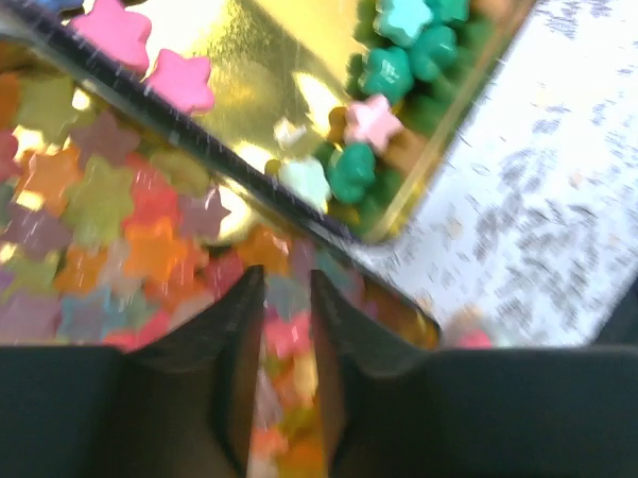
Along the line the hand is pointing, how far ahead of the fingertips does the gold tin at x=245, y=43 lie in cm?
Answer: about 6.9 centimetres
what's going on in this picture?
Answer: a blurry close-up of small colourful pieces, many of them star-shaped, in shiny gold containers on a pale speckled surface, with dark gripper fingers at the bottom.
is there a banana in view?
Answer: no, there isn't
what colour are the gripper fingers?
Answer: black
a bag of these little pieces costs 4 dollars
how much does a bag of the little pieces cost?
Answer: 4 dollars
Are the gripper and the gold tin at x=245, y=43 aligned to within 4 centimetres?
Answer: no
